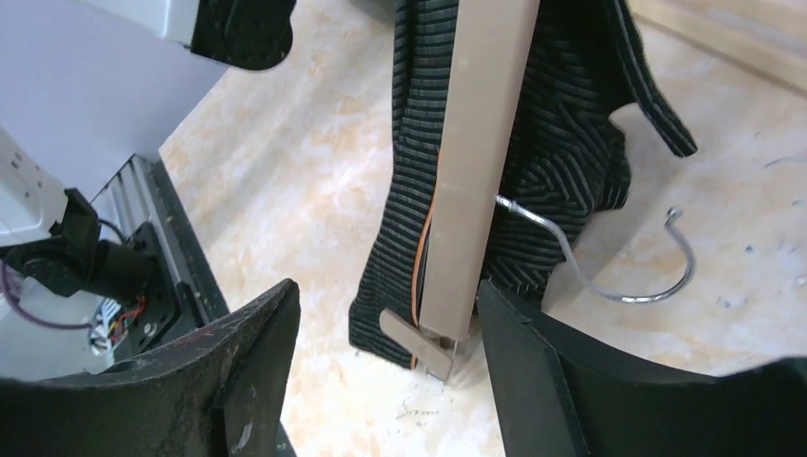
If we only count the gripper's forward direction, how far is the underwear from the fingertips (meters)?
0.084 meters

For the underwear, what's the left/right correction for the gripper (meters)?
Right by 0.083 meters

